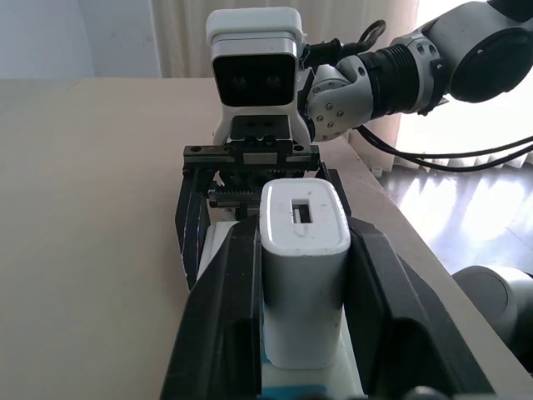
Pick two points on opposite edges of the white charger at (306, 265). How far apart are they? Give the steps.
True span ≈ 5.7 cm
Edge pixels: (303, 178), (310, 368)
Span in the image = √((310 - 303)² + (368 - 178)²) = 190 px
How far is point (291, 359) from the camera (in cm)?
9.6
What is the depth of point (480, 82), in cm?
24.6
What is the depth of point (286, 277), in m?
0.080
